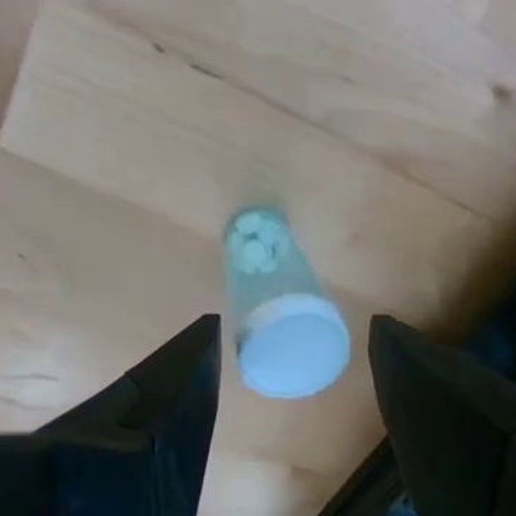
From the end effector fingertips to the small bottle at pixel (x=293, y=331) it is 9 mm.
